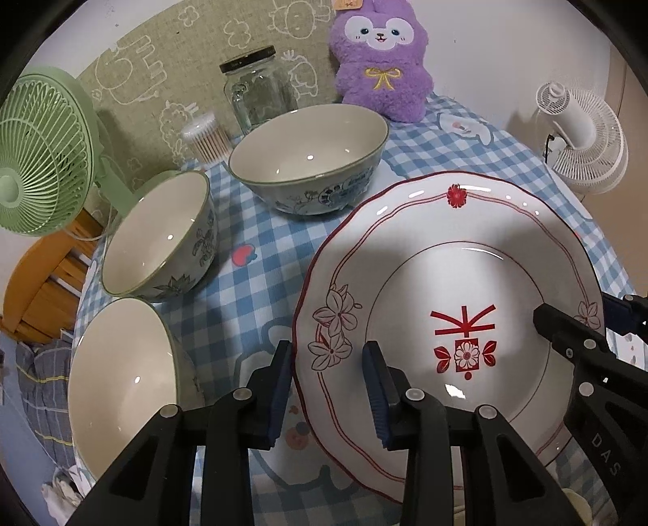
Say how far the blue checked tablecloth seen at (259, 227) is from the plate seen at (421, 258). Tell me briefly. About 15.3 cm.
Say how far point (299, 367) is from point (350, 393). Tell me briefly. About 2.9 cm.
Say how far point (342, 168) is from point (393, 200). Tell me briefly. About 3.9 cm.
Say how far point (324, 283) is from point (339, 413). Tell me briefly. About 6.5 cm.
